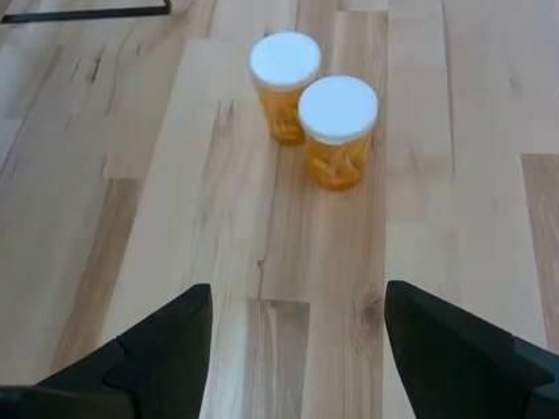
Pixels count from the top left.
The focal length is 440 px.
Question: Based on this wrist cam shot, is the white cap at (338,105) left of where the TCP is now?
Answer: nope

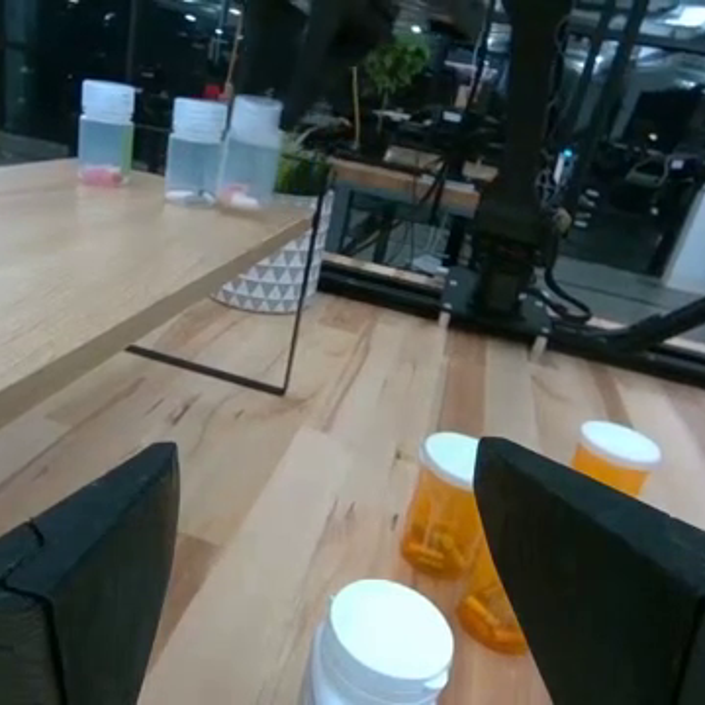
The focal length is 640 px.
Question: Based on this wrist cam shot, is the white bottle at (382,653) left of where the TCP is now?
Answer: nope

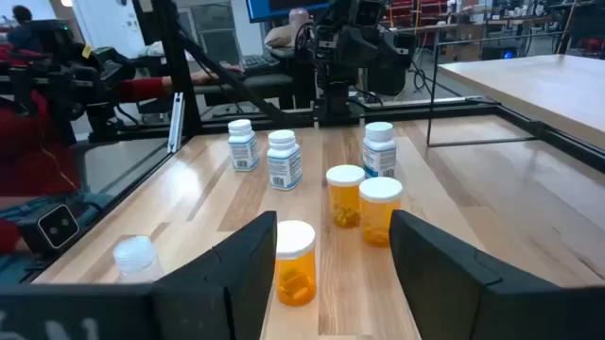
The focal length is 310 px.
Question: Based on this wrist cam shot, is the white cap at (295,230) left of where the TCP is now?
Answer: yep

